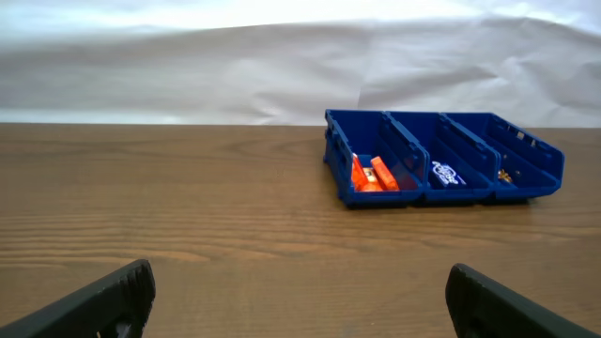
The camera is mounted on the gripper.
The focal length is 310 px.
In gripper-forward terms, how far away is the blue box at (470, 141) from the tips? Approx. 34.7cm.
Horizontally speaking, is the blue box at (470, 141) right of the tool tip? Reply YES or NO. YES
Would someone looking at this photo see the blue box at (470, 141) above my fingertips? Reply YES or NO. YES.
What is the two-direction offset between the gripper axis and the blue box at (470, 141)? Right: 22.9cm, down: 8.2cm.
